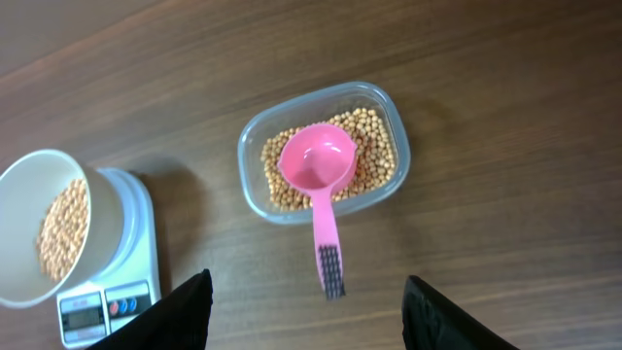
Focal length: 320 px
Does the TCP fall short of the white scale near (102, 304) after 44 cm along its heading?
Nope.

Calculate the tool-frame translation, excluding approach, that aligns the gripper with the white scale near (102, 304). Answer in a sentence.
Move the gripper 25.8 cm to the left and 23.8 cm down.

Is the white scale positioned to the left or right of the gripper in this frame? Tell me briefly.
Left, that's it.

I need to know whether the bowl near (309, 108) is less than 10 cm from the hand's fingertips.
Nope.

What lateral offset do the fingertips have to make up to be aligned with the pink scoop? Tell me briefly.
About 0.9 cm to the right.

